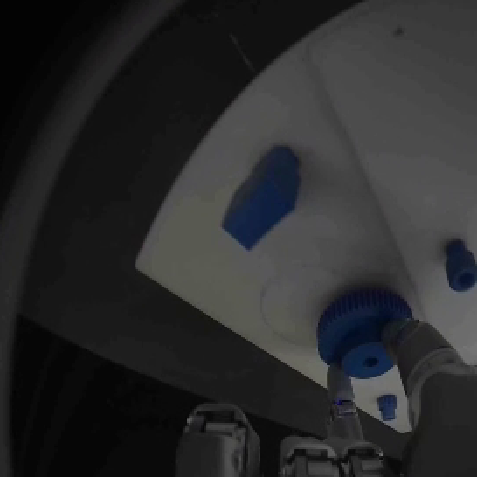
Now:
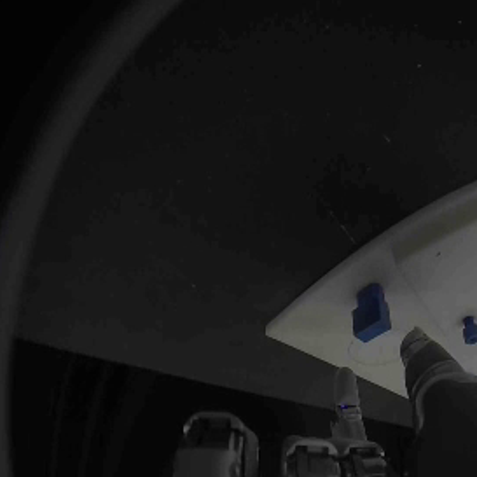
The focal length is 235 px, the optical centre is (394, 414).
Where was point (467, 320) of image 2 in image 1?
[454, 246]
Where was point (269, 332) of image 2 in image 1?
[144, 268]
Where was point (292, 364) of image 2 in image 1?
[196, 336]
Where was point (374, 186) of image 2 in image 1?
out of view
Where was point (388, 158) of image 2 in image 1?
out of view
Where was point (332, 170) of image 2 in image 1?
out of view
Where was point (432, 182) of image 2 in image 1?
out of view
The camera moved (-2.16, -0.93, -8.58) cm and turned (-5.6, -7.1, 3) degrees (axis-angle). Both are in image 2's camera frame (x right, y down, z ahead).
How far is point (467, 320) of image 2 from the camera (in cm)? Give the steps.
In image 1: (454, 246)
Lens distortion: too large to triangulate
Estimated depth ≈ 16.3 cm
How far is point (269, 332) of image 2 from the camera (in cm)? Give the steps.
In image 1: (144, 268)
Lens distortion: too large to triangulate
Estimated depth ≈ 16.2 cm
